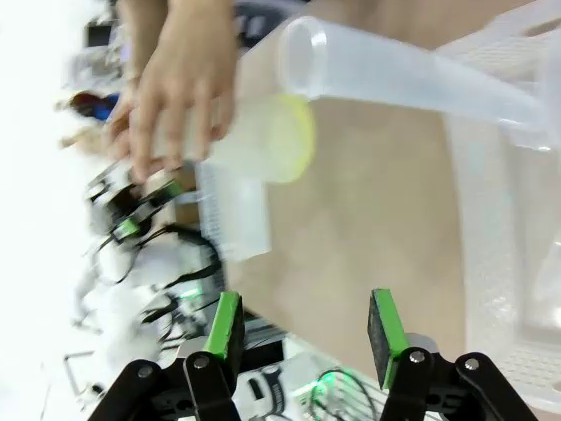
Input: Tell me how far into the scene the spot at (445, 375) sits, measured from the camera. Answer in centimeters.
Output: About 9.9 centimetres.
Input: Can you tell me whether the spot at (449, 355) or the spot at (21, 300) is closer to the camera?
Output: The spot at (449, 355) is nearer the lens.
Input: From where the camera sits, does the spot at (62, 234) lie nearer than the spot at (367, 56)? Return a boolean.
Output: False
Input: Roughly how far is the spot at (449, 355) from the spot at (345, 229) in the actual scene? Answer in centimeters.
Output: I get 23.1 centimetres.
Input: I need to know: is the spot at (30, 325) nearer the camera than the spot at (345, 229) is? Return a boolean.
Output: False
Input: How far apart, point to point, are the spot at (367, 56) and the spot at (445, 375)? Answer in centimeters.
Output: Estimated: 12.2 centimetres.
